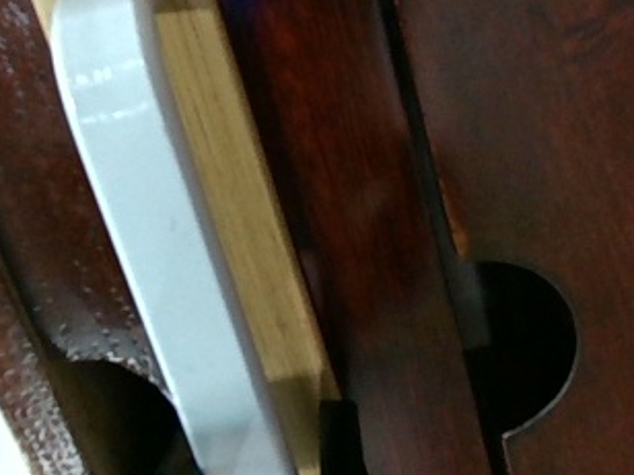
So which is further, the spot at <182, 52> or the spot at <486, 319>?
Farther: the spot at <486, 319>

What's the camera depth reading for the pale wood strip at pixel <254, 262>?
About 147mm.

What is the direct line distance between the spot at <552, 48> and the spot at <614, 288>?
I'd say 52mm.

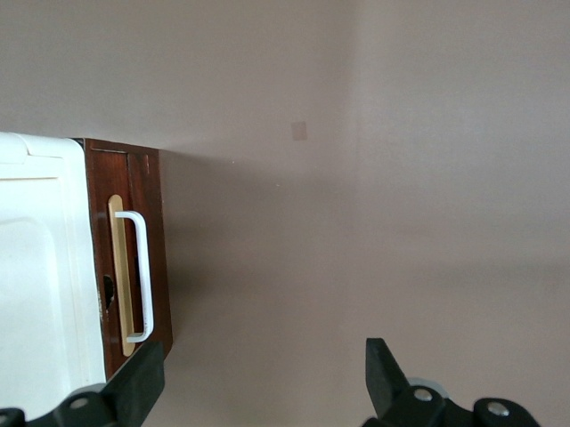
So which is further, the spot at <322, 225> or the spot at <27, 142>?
Farther: the spot at <322, 225>

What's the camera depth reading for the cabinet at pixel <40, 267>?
About 296mm.

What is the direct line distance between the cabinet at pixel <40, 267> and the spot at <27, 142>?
I'd say 105mm.

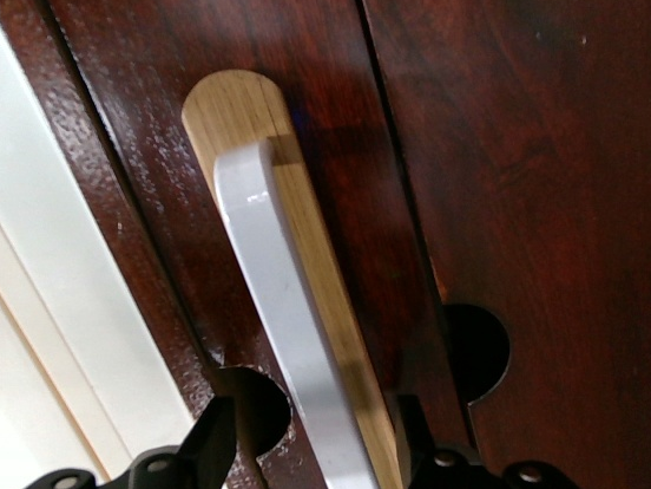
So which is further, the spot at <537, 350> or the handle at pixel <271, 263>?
Farther: the spot at <537, 350>

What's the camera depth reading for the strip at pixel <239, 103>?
About 131mm.

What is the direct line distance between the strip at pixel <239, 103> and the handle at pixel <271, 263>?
I'd say 49mm.

